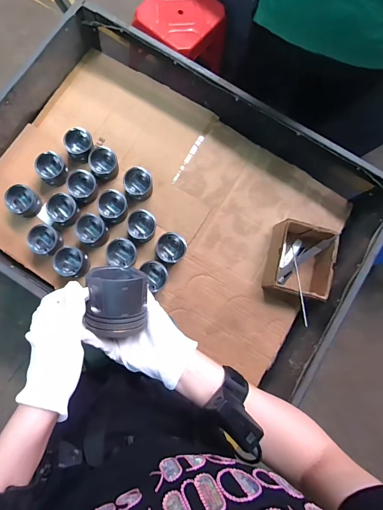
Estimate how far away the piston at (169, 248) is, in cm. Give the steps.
Endpoints: (171, 232), (171, 265)
Real size ≈ 9.8 cm
Size in pixels = 265 − 232 = 33 px
Focal length ≈ 310 px
Depth = focal length × real size ÷ size in pixels = 310 × 9.8 ÷ 33 = 92.1 cm
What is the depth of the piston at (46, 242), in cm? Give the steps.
Endpoints: (26, 240), (62, 240)
Real size ≈ 10.7 cm
Size in pixels = 62 − 26 = 36 px
Depth = focal length × real size ÷ size in pixels = 310 × 10.7 ÷ 36 = 92.1 cm
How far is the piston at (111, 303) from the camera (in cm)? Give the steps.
Endpoints: (115, 266), (115, 341)
Real size ≈ 10.4 cm
Size in pixels = 341 − 266 = 75 px
Depth = focal length × real size ÷ size in pixels = 310 × 10.4 ÷ 75 = 43.0 cm
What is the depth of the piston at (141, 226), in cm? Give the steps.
Endpoints: (142, 209), (142, 243)
Real size ≈ 10.2 cm
Size in pixels = 243 − 209 = 34 px
Depth = focal length × real size ÷ size in pixels = 310 × 10.2 ÷ 34 = 93.0 cm
